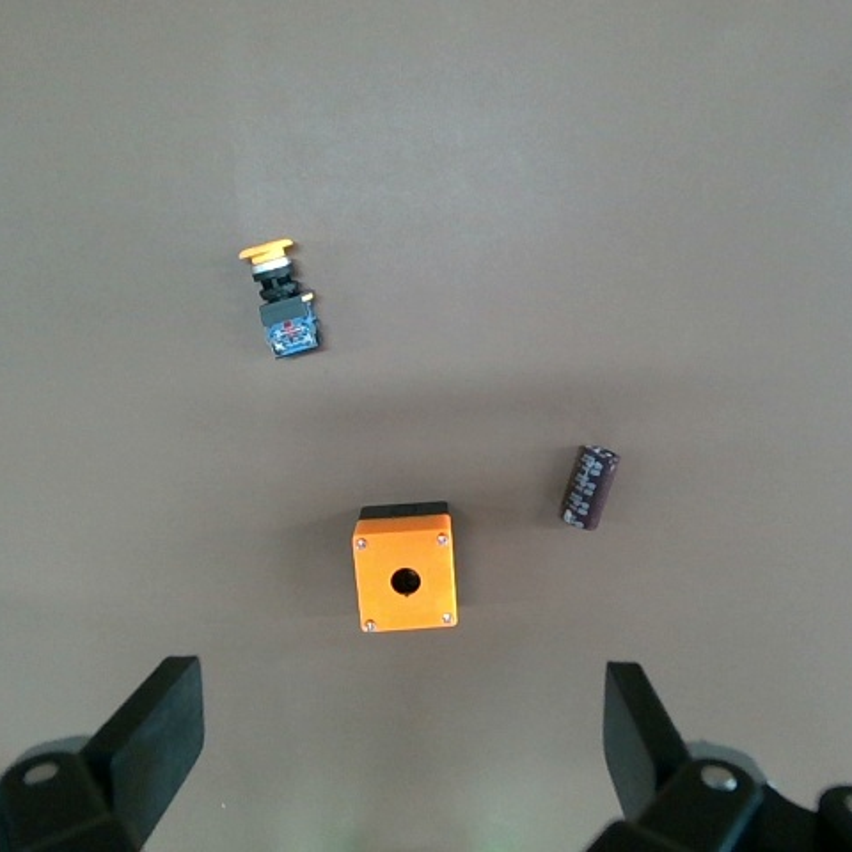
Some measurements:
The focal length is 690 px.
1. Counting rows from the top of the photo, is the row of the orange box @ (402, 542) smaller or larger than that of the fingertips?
Smaller.
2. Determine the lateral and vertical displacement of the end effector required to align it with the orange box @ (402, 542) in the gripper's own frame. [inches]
1.0 in to the left, then 2.4 in down.
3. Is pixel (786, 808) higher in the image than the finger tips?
No.
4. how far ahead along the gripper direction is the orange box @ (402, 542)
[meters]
0.328 m.
